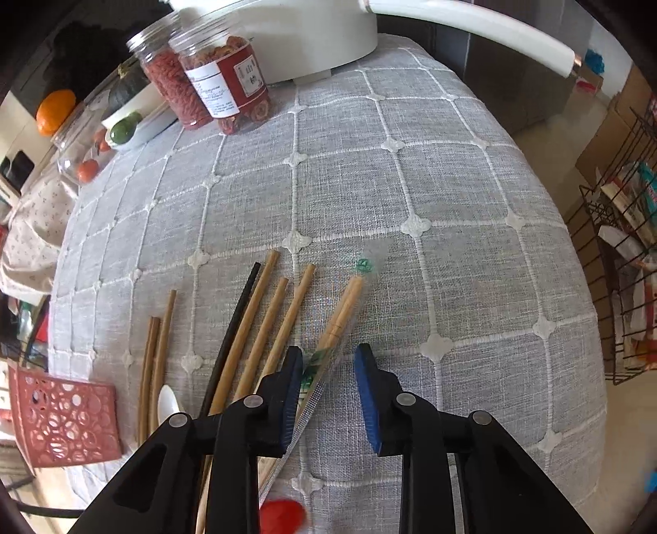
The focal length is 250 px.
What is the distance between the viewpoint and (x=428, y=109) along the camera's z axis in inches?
6.45

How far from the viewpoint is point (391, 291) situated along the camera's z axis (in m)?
0.130

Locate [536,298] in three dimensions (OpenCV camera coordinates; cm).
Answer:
(12.1, 0.5, 11.2)

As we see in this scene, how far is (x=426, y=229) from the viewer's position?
135mm

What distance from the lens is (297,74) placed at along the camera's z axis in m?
0.184

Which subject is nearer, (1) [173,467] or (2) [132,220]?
(1) [173,467]

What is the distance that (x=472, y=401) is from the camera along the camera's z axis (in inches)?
4.16

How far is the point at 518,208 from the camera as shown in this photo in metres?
0.129

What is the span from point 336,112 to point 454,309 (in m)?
0.181

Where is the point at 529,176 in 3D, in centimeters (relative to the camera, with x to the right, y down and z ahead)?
(15.0, -8.5, 13.2)

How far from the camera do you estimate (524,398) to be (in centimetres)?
9.8

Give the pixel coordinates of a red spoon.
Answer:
(283,516)

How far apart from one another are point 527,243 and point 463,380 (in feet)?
0.310

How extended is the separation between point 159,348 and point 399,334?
15.4 centimetres

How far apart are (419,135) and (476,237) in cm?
9.1

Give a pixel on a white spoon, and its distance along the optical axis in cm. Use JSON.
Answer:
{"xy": [168, 405], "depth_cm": 11.5}

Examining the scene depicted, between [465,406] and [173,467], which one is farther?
[465,406]

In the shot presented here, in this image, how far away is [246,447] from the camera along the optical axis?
57 millimetres

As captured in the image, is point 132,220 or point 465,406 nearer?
point 465,406
